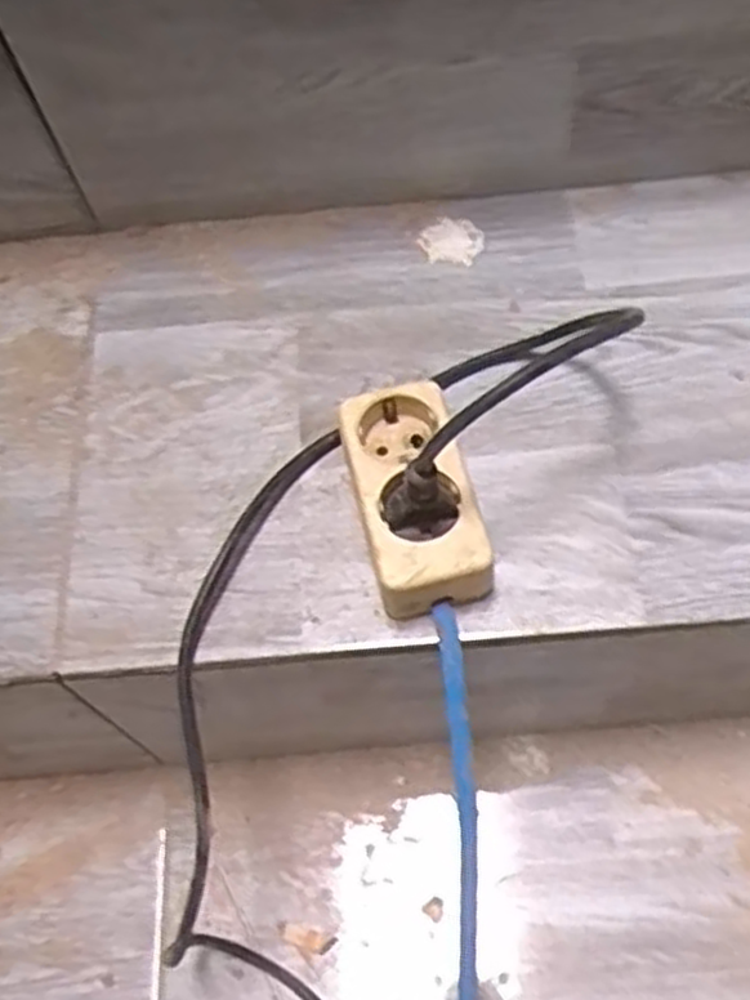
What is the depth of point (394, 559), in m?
0.44
